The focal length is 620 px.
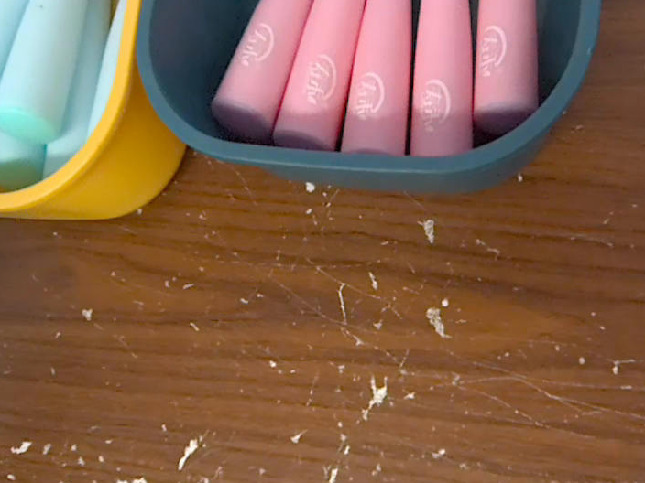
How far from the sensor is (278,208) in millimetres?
286

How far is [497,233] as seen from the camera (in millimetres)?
253

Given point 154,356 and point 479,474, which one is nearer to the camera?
point 479,474

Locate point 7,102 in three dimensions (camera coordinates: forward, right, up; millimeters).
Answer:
(274, -130, 54)

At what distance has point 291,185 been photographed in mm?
286

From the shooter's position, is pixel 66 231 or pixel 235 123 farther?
pixel 66 231

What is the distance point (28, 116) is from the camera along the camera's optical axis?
277mm

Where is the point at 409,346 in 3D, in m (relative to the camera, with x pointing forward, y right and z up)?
(0.255, 0.038, -0.041)

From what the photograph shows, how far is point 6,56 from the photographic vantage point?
0.959ft

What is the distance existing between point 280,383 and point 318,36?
0.138 meters

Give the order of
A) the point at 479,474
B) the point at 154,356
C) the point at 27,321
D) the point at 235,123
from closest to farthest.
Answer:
the point at 479,474 < the point at 235,123 < the point at 154,356 < the point at 27,321

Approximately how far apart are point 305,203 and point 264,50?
6.4 cm

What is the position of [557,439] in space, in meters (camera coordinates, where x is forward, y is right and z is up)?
(0.230, 0.092, -0.072)

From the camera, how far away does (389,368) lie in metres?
0.256

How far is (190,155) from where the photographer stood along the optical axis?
0.305m

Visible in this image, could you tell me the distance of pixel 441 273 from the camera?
25.7cm

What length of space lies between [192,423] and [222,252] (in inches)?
2.87

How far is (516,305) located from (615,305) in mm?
38

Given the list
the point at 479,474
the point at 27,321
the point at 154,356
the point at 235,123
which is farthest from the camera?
the point at 27,321

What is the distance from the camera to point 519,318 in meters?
0.244

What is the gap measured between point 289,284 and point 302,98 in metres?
0.077

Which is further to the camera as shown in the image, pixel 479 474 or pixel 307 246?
pixel 307 246

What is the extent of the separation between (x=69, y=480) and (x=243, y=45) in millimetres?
199
